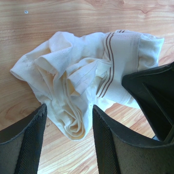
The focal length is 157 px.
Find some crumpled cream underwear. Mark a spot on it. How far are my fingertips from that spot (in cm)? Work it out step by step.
Where the fingertips would meet: at (68, 108), depth ≈ 14.9 cm
Crumpled cream underwear: at (75, 72), depth ≈ 13.8 cm
Ahead = object depth - fingertip depth = 13.8 - 14.9 = -1.1 cm
Right of the fingertips ≈ 0.6 cm
Down from the fingertips ≈ -3.3 cm
Straight-line distance = sqrt(ahead^2 + right^2 + down^2) = sqrt((-1.1)^2 + 0.6^2 + (-3.3)^2) = 3.5 cm
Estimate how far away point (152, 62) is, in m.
0.147
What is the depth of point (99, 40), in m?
0.163
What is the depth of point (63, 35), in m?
0.143
